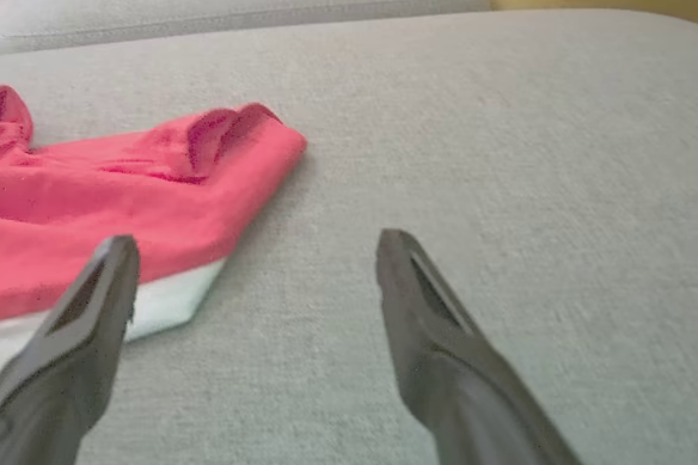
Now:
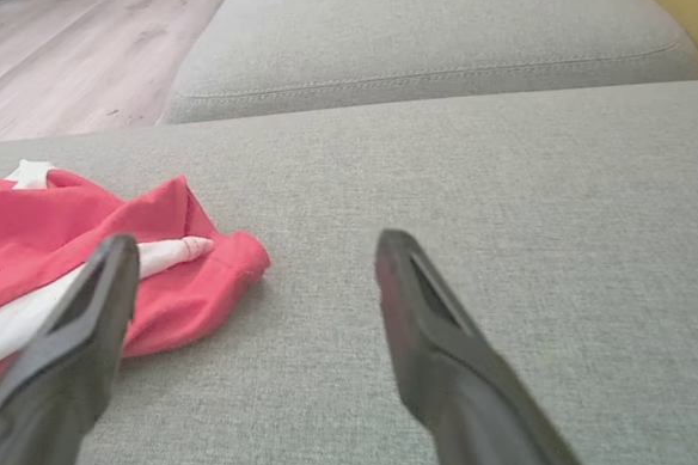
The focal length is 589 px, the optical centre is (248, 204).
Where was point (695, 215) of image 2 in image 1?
[439, 106]
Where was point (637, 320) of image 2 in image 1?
[377, 186]
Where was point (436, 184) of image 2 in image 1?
[226, 91]
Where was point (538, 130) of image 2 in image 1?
[326, 47]
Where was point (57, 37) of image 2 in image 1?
out of view
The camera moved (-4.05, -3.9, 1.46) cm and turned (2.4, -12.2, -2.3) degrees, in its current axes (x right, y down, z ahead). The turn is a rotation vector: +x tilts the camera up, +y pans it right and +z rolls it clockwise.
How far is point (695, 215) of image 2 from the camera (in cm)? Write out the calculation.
In image 1: (439, 106)
Lens distortion: too large to triangulate
Estimated depth ≈ 26.5 cm
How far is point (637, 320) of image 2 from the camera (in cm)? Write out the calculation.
In image 1: (377, 186)
Lens distortion: small
Without the rotation = (377, 186) rotated by (-2.4, 12.2, 2.3) degrees = (517, 219)
Shift in x = 517 - 637 = -120 px
Pixels from centre = 517 - 248 = 269 px
Depth = (focal length × move right - pixels from centre × move ahead) / shift = (589 × (-4.05) - 269 × 1.46) / (-120) = (-2385.45 - 392.74) / (-120) = -2778.19 / (-120) = 23.2 cm
